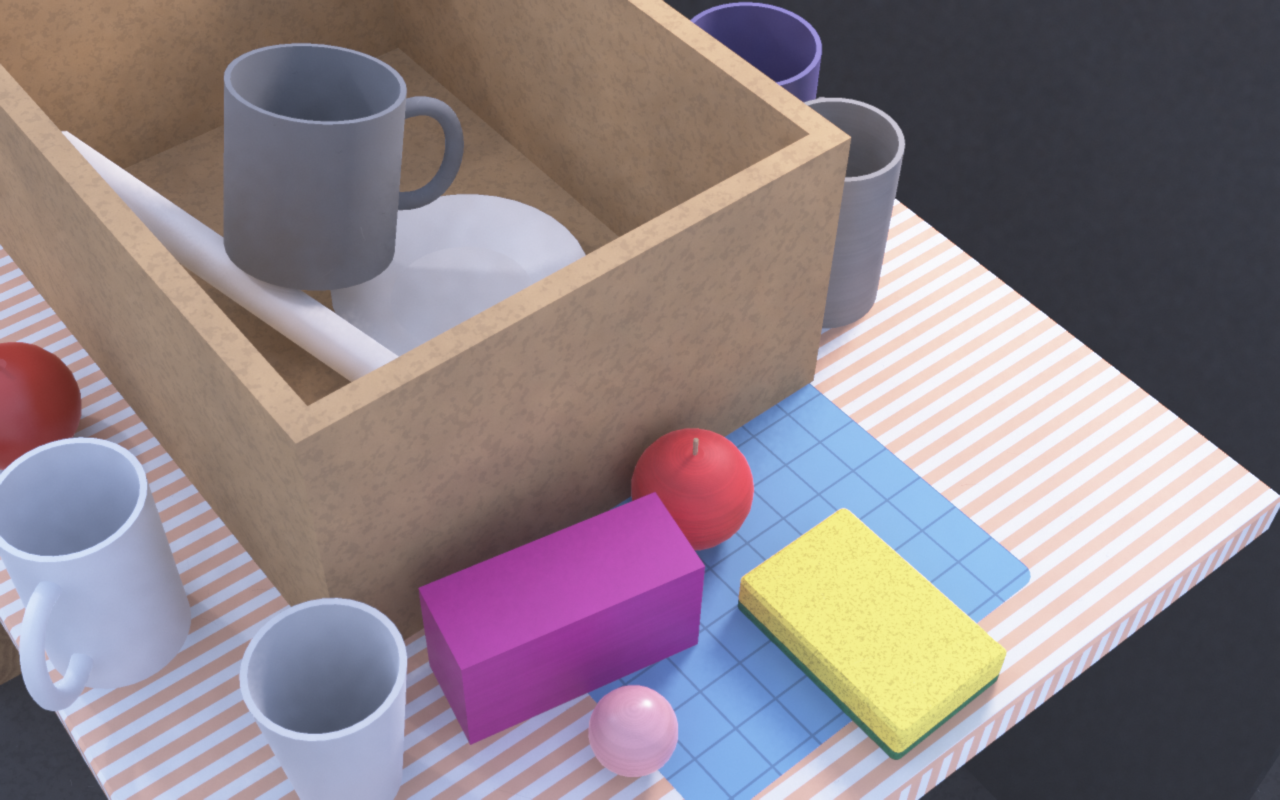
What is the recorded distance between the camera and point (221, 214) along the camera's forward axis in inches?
37.30

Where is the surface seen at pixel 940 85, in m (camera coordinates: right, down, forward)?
(0.240, -0.251, 1.273)

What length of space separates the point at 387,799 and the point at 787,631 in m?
0.196

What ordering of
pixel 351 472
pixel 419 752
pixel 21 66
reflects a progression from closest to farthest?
1. pixel 351 472
2. pixel 419 752
3. pixel 21 66

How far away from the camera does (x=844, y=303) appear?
2.911ft

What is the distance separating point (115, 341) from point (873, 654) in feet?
1.322

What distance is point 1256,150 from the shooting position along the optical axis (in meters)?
1.052

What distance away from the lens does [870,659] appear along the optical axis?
28.66 inches

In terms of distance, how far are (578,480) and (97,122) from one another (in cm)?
39.1

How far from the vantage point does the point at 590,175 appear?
934 millimetres

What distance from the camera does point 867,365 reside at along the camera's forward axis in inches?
34.72

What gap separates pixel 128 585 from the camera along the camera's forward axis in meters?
0.693

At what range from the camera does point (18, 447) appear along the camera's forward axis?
78.7cm

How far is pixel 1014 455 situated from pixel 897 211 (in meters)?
0.195

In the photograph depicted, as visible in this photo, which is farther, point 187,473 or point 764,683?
point 187,473

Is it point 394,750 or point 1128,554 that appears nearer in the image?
point 394,750

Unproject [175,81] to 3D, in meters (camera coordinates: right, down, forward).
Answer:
(-0.279, -0.191, 0.958)
